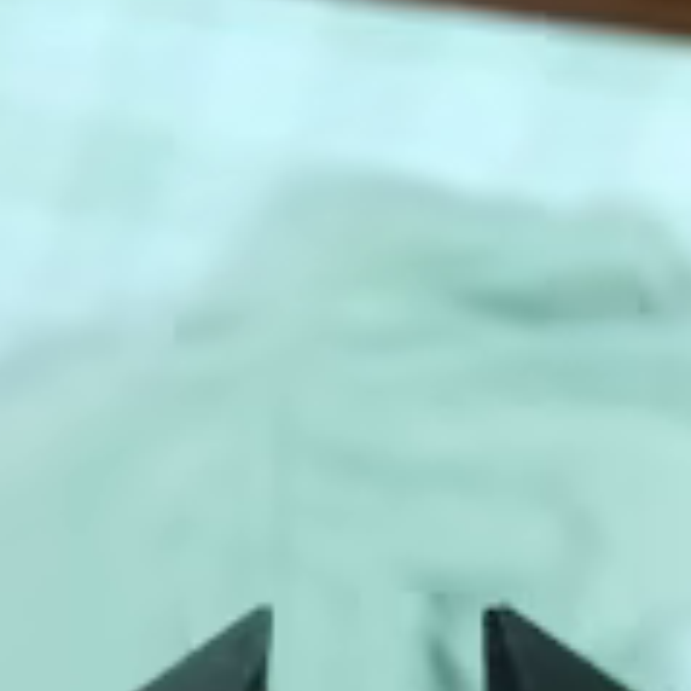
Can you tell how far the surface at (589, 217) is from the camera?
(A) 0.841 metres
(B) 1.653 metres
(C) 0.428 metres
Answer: C
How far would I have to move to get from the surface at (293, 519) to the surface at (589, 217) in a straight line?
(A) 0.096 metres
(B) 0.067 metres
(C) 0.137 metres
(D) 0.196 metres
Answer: C
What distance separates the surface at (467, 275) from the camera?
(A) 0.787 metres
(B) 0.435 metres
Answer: B
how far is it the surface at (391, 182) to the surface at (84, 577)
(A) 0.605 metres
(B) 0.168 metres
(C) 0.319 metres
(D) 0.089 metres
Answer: B
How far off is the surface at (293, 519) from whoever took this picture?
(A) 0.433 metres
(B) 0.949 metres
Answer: A
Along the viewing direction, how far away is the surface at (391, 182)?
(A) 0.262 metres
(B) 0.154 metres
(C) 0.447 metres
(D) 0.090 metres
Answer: C
